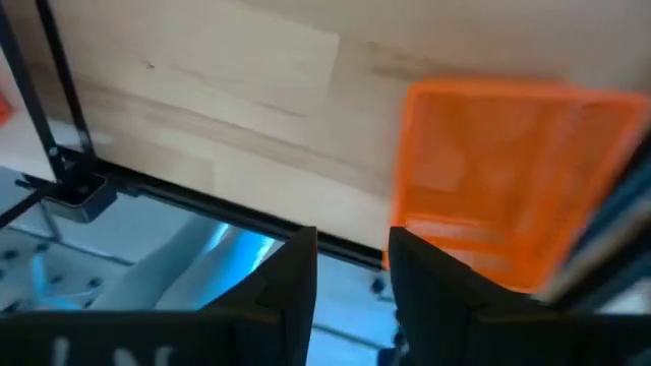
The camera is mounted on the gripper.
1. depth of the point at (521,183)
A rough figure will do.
Close to 0.25 m.
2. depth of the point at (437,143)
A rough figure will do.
Close to 0.25 m.
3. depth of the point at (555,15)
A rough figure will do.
Close to 0.19 m.
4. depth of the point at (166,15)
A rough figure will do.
Close to 0.25 m.
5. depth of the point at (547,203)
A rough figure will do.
Close to 0.25 m.
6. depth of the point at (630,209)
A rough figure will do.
Close to 0.23 m.
